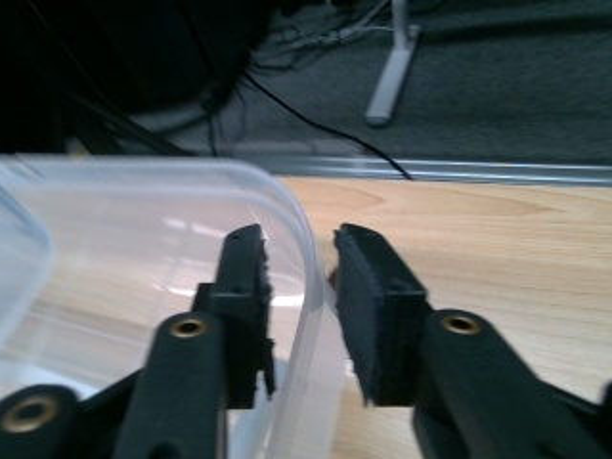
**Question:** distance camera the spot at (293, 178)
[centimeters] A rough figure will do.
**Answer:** Roughly 31 centimeters.

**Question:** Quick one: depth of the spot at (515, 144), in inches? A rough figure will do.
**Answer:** Maybe 45 inches.

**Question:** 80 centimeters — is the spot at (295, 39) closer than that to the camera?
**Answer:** Nope

